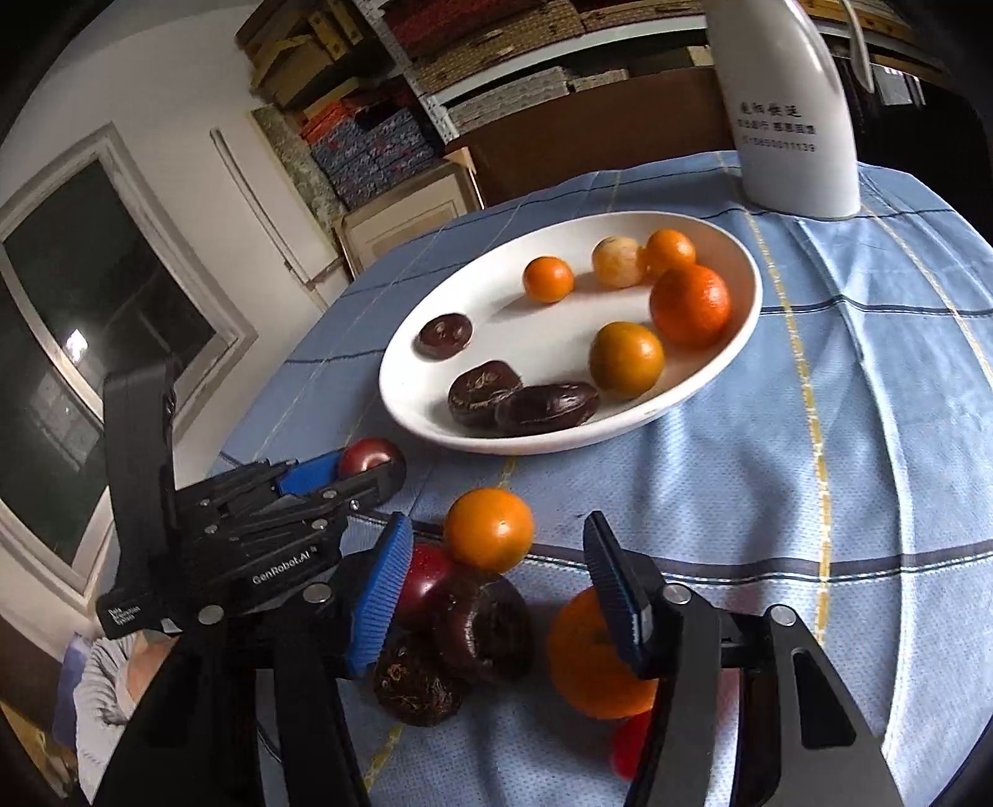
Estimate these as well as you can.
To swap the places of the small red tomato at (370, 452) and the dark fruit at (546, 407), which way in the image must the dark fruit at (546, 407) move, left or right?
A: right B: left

B: left

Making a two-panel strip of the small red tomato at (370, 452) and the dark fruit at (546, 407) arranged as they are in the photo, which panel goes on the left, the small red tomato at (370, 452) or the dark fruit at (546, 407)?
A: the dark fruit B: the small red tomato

B: the small red tomato

